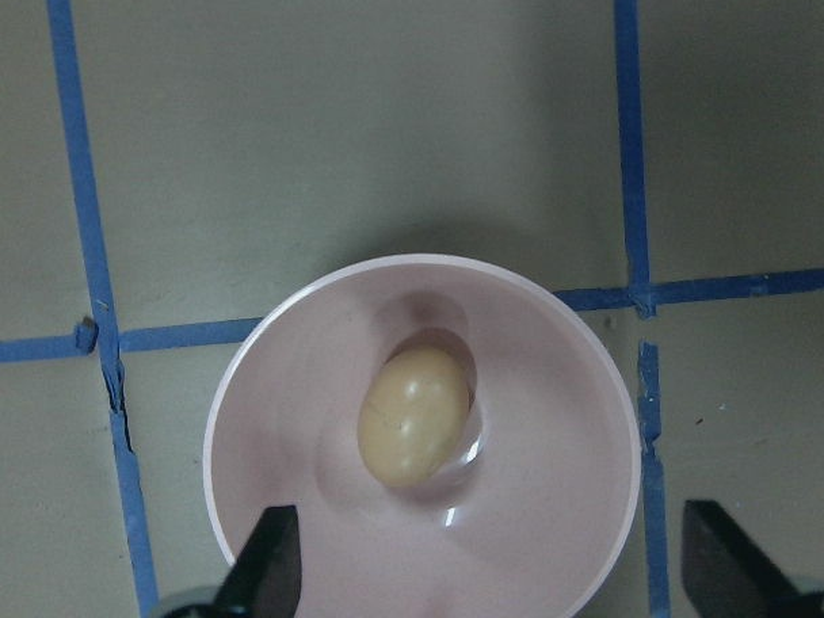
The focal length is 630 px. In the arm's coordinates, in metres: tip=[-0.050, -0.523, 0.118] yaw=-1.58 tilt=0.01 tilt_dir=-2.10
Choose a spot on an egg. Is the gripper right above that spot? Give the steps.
Egg: at (416, 400)
Going straight down, the gripper lands at: (465, 409)
Offset right in the picture ≈ -0.020 m
Offset up in the picture ≈ 0.006 m
Picture right, in the arm's axes = (cos(yaw), sin(yaw)) = (cos(-1.58), sin(-1.58)) = (-0.009, -1.000)
Picture up, in the arm's axes = (-sin(yaw), cos(yaw)) = (1.000, -0.009)
Move = offset right × picture right + offset up × picture up = -0.020 × (-0.009, -1.000) + 0.006 × (1.000, -0.009) = (0.006, 0.020) m
Goal = tip + move = (-0.050, -0.523) + (0.006, 0.020) = (-0.044, -0.503) m
Distance to move = √(0.006² + 0.020²) = 0.021 m
Lined up (within 0.02 m)? 0.021 ≥ 0.02, so no
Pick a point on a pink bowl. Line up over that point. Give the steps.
Pink bowl: at (517, 530)
Going straight down, the gripper lands at: (465, 409)
Offset right in the picture ≈ 0.019 m
Offset up in the picture ≈ -0.046 m
Picture right, in the arm's axes = (cos(yaw), sin(yaw)) = (cos(-1.58), sin(-1.58)) = (-0.009, -1.000)
Picture up, in the arm's axes = (-sin(yaw), cos(yaw)) = (1.000, -0.009)
Move = offset right × picture right + offset up × picture up = 0.019 × (-0.009, -1.000) + (-0.046) × (1.000, -0.009) = (-0.046, -0.019) m
Goal = tip + move = (-0.050, -0.523) + (-0.046, -0.019) = (-0.096, -0.542) m
Distance to move = √((-0.046)² + (-0.019)²) = 0.050 m
Lined up already (within 0.02 m)? 0.050 ≥ 0.02, so no
